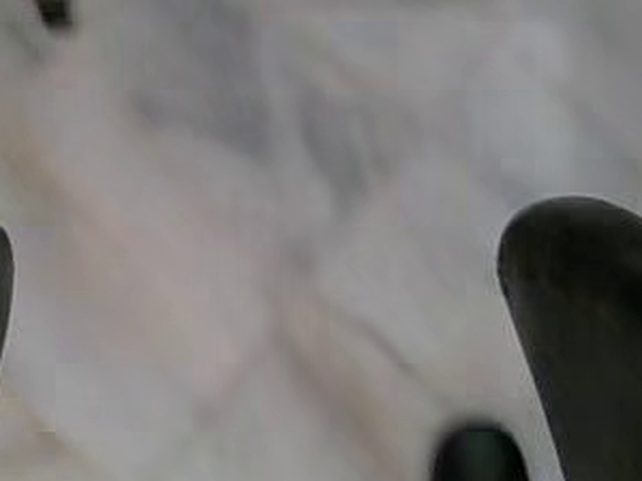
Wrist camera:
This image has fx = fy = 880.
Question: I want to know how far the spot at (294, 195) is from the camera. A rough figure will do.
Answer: Looks like 66cm.

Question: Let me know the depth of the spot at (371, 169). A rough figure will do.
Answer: It's roughly 66cm from the lens.

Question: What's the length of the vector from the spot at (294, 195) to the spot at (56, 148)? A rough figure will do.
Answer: Around 19cm.

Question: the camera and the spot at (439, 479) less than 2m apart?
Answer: yes

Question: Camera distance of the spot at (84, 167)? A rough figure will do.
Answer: Approximately 67cm.

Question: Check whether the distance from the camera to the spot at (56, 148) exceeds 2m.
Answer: no

